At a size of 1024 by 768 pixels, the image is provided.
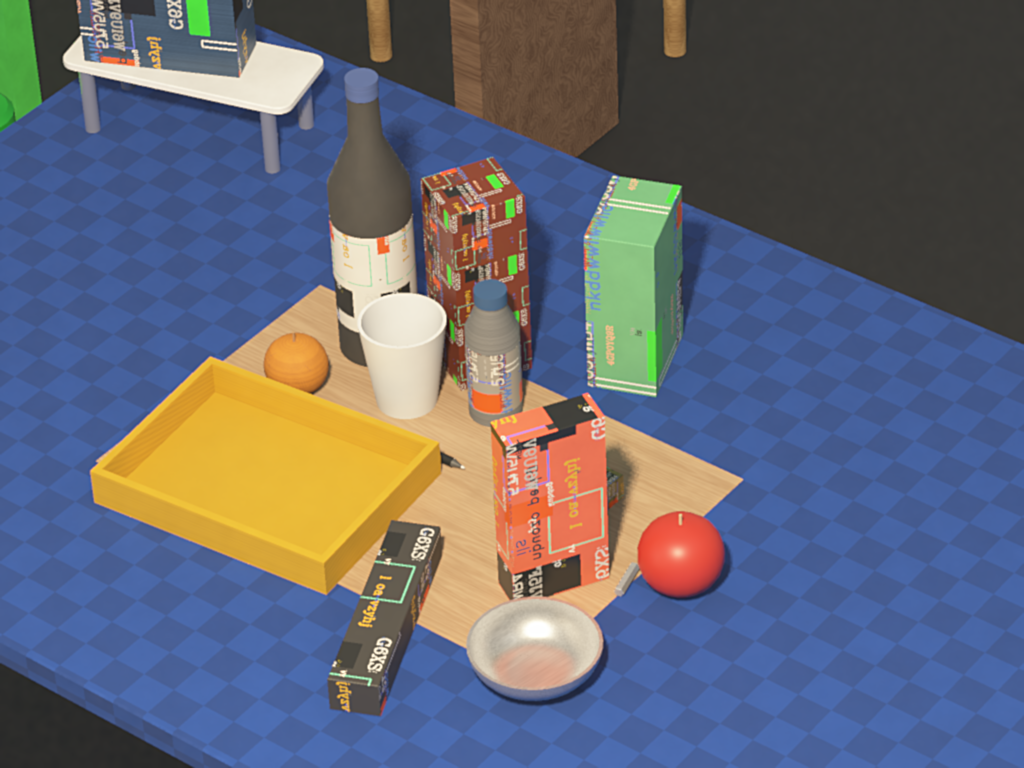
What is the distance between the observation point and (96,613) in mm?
3482

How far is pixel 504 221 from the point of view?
360.3cm

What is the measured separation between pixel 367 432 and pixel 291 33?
1.709m

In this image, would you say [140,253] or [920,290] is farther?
[920,290]

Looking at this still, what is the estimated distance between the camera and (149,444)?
3.633 metres

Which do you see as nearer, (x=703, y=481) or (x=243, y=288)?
(x=703, y=481)

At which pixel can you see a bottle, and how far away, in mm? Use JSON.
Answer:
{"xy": [368, 215], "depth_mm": 3619}

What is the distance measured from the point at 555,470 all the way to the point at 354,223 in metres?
0.368

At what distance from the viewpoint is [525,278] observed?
365.3 cm

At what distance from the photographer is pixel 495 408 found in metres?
3.644

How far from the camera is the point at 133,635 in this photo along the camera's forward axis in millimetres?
3458

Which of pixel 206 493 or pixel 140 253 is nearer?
pixel 206 493

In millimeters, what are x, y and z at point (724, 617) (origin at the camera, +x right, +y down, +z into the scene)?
(182, 200, 3450)

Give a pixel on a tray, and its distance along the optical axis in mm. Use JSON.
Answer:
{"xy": [267, 474], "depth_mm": 3613}

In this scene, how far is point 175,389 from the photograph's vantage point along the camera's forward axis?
3.717m

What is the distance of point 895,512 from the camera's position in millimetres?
3548

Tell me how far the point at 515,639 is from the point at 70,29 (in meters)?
2.053

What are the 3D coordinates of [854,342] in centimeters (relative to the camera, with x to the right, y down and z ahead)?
(31.8, -3.9, 373.6)

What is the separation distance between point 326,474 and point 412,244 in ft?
0.760
